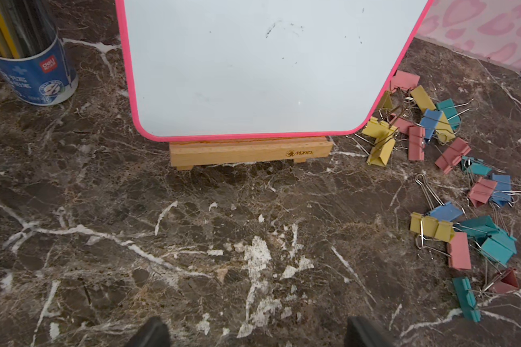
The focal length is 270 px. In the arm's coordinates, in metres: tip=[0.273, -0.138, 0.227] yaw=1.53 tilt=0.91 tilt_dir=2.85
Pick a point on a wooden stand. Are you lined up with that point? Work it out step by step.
Wooden stand: at (252, 152)
Going straight down, the gripper lands at: (195, 309)
Error right in the picture ≈ 0.042 m
Error up in the picture ≈ 0.148 m
Picture right, in the arm's axes = (cos(yaw), sin(yaw)) = (cos(1.53), sin(1.53)) = (0.041, 0.999)
Picture up, in the arm's axes = (-sin(yaw), cos(yaw)) = (-0.999, 0.041)
Move = error right * picture right + error up * picture up = 0.042 * (0.041, 0.999) + 0.148 * (-0.999, 0.041) = (-0.146, 0.048) m
New position = tip + move = (0.273, -0.138) + (-0.146, 0.048) = (0.127, -0.090) m
Distance to move = sqrt((-0.146)^2 + 0.048^2) = 0.154 m
Lined up (within 0.02 m)? 0.154 >= 0.02, so no
